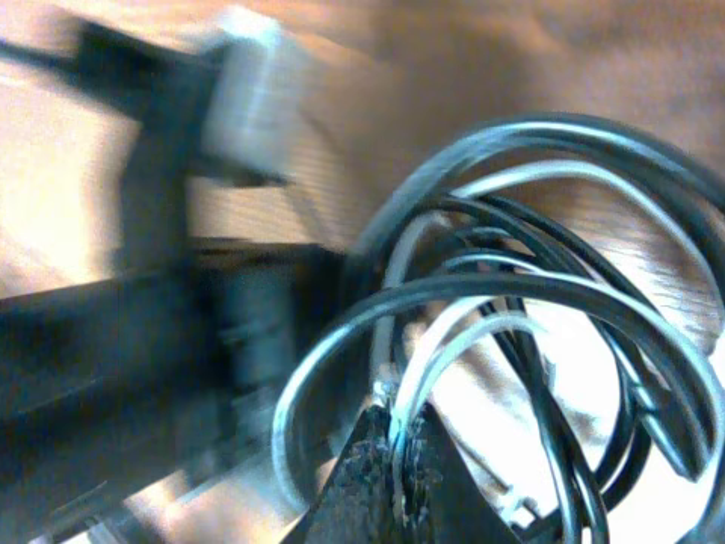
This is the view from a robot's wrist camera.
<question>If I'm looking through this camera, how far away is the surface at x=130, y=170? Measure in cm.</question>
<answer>Looks like 12.3 cm.</answer>
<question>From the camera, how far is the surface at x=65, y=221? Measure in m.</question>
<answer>Close to 0.479 m.</answer>
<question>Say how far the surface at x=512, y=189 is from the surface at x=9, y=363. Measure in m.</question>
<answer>I get 0.148 m.</answer>
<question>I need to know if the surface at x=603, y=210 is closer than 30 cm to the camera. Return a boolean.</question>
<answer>True</answer>
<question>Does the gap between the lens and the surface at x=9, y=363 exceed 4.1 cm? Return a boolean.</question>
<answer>True</answer>
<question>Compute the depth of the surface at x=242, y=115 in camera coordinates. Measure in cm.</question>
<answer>I'd estimate 12.6 cm.</answer>
